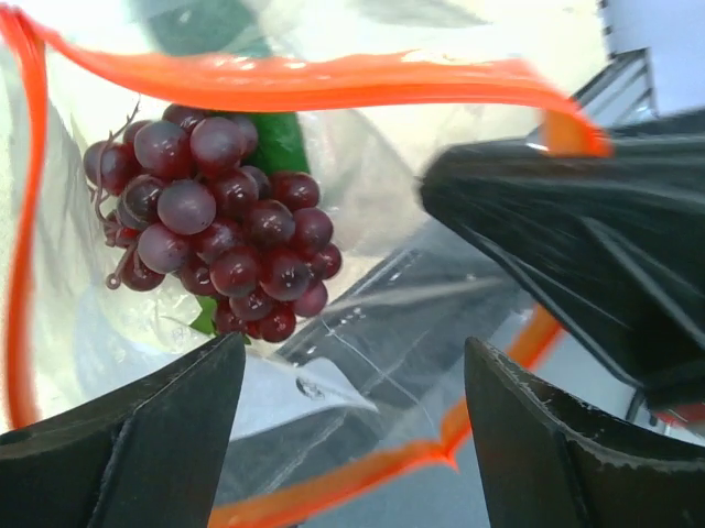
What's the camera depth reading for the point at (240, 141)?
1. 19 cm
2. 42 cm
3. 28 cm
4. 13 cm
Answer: 1.
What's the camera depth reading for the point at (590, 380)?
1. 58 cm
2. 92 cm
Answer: 1.
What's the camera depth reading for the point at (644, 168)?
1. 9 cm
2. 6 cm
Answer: 1.
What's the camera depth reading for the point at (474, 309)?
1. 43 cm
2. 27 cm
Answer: 1.
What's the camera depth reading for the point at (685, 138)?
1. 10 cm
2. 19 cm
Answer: 1.
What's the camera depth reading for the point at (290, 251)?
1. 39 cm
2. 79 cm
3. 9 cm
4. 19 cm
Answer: 4.
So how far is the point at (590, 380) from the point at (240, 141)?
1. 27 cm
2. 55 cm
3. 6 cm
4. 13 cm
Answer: 2.
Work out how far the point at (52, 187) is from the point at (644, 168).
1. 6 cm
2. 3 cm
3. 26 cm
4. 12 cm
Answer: 3.
